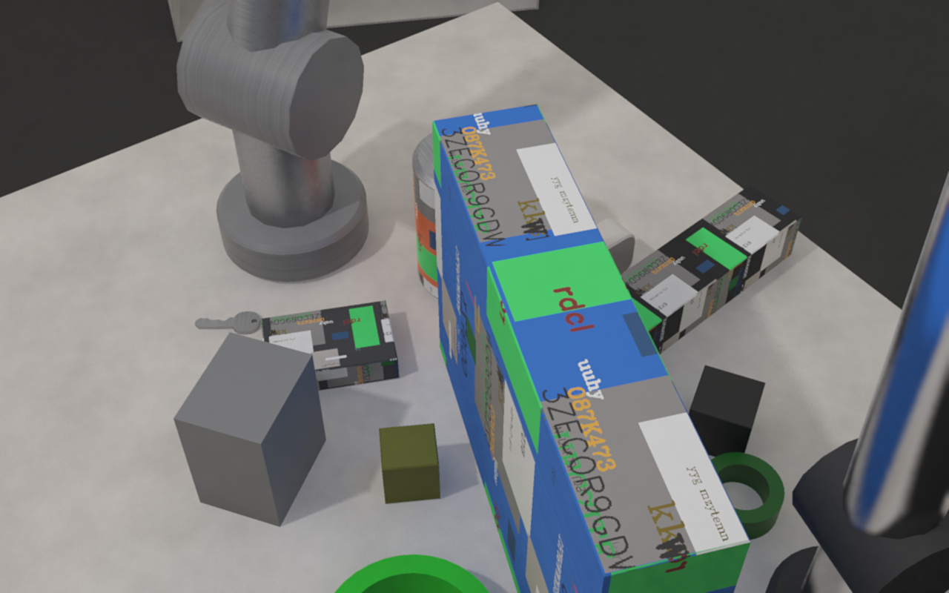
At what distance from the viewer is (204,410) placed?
626 mm

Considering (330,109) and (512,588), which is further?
(330,109)

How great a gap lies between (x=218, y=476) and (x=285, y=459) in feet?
0.132

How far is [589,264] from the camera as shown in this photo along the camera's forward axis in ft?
1.799

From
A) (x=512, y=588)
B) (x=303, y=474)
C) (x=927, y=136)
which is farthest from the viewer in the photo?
(x=927, y=136)

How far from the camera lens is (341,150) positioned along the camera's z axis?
2.983 ft

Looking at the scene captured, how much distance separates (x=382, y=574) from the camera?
0.623 meters

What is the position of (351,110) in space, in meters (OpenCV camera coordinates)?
(-0.083, -0.124, 0.757)

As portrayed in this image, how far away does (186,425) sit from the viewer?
2.041 ft

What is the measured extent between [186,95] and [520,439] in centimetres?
34.3

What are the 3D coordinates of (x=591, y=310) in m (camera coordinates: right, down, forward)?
(0.054, 0.006, 0.528)

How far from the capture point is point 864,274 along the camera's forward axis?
2.045 metres

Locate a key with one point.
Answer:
(235, 323)

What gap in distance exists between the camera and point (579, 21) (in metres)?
2.600

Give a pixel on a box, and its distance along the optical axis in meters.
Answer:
(340,342), 0.743 meters

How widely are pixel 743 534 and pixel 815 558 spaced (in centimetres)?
15.3

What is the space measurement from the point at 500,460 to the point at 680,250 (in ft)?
0.782

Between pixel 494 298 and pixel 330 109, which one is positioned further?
pixel 330 109

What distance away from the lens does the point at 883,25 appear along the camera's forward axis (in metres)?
2.590
